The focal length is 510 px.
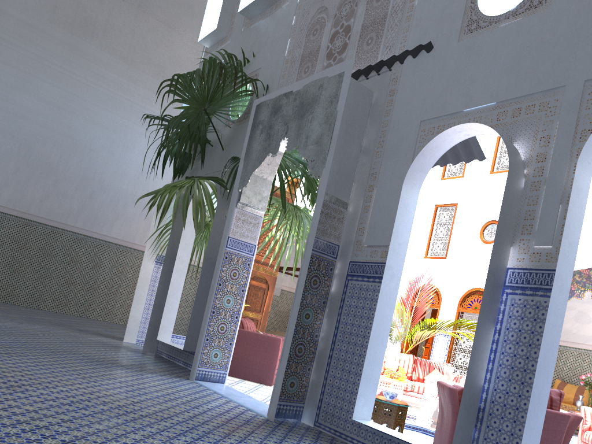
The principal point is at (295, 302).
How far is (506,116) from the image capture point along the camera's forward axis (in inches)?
103

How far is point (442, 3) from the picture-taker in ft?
10.3

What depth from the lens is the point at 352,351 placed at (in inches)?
124

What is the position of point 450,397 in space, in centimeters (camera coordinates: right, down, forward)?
(97, 60, 319)

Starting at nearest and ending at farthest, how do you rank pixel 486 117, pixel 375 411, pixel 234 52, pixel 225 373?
pixel 486 117 → pixel 375 411 → pixel 225 373 → pixel 234 52

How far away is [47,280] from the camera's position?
800 centimetres

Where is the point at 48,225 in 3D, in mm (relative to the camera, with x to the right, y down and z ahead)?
(-3882, -1195, 7935)

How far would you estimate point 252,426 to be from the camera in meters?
2.87

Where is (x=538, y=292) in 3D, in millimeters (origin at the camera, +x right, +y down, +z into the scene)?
(1096, -44, 2288)

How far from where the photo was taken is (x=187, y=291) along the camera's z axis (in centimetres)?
942

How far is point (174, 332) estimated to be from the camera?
935 centimetres

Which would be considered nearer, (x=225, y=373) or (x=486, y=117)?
(x=486, y=117)

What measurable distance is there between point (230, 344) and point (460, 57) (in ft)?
8.77

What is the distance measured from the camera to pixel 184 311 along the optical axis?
30.9ft

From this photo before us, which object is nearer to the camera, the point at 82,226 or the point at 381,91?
the point at 381,91

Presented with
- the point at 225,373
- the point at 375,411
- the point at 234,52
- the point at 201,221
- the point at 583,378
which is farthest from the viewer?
the point at 583,378

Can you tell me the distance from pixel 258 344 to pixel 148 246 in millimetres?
1838

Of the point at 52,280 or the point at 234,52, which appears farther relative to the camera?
the point at 52,280

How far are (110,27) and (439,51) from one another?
7065 mm

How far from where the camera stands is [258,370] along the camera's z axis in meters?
5.46

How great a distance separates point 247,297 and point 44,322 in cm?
251

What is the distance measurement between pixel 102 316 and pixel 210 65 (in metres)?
5.44

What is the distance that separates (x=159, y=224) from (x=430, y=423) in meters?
3.32
